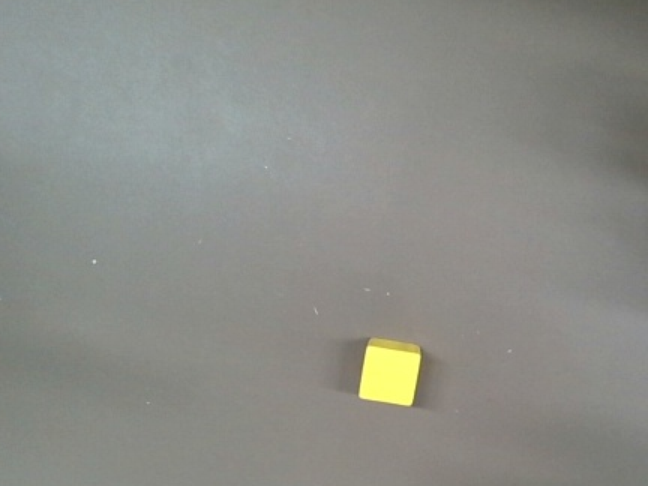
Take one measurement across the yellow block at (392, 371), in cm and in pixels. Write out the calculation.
Actual span ~ 4.9 cm
Edge pixels: (364, 367), (417, 376)
Span in pixels = sqrt((417 - 364)**2 + (376 - 367)**2) = 54 px
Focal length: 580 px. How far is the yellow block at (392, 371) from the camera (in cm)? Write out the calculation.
Depth = focal length * actual span / span in pixels = 580 * 4.9 / 54 = 52.6 cm
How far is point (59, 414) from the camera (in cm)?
58.1
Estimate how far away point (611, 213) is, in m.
0.55
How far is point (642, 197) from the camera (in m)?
0.55
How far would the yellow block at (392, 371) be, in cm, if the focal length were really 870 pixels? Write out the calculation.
Depth = focal length * actual span / span in pixels = 870 * 4.9 / 54 = 78.9 cm
